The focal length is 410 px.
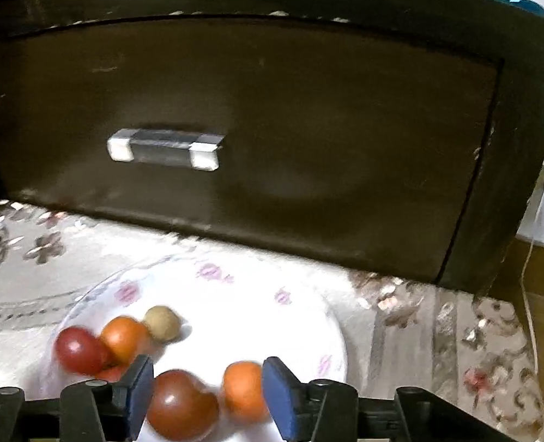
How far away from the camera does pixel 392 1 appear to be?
0.665 feet

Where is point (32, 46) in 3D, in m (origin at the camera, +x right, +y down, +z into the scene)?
(-0.191, -0.154, 0.272)

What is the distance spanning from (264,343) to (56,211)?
0.854 ft

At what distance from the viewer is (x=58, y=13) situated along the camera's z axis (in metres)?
0.250

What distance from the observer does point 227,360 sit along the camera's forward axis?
243 millimetres

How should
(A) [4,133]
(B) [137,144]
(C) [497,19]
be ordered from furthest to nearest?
(A) [4,133], (B) [137,144], (C) [497,19]

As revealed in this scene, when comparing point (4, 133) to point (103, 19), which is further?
point (4, 133)

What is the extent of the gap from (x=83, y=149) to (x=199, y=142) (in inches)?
4.70

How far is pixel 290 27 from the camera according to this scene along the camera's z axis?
22.9 centimetres

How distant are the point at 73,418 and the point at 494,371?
0.895 feet

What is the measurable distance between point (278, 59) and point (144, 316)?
18.6 cm

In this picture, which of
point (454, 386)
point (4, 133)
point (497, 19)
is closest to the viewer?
point (497, 19)

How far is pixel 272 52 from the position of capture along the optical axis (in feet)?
0.793

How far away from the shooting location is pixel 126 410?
85mm

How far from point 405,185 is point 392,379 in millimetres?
129

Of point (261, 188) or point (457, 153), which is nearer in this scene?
point (457, 153)

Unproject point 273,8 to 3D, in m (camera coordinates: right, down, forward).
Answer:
(0.005, -0.130, 0.223)

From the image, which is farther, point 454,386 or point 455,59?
point 454,386

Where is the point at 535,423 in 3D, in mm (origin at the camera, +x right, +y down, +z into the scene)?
(184, 126, 204)

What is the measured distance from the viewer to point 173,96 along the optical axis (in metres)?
0.276

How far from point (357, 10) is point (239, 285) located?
0.649 ft

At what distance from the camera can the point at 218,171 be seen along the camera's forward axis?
30.2 cm

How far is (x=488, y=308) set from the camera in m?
0.287
